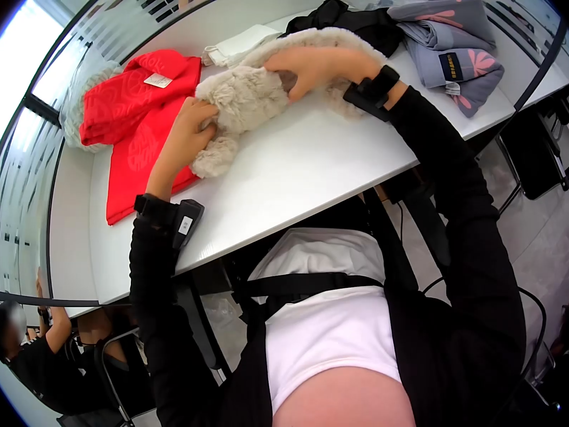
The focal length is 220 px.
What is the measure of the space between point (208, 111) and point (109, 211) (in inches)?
12.24

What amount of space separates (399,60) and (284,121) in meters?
0.263

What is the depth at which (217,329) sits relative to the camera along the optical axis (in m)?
0.936

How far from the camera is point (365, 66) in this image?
0.189 metres

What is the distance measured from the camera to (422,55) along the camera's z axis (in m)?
0.237

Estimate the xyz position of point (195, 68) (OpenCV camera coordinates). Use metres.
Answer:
(-0.182, -0.293, 0.346)

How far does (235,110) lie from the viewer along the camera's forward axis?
25.7 cm

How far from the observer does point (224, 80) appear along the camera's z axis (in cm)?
24.4

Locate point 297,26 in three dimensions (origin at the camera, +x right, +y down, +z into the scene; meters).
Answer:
(0.024, -0.358, 0.304)

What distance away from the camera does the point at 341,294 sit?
29.0 cm

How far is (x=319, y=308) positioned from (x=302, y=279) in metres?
0.069

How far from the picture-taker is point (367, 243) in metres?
0.379

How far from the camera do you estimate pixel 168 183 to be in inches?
10.10

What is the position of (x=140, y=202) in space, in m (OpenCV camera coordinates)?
(-0.186, -0.014, 0.239)

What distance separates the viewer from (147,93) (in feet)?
1.081

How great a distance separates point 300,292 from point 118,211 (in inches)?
14.70

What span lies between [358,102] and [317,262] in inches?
9.33
